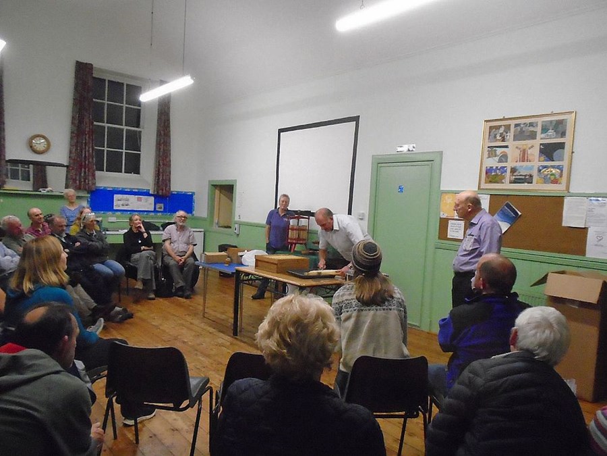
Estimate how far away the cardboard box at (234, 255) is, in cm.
528.5
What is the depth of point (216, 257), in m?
5.141
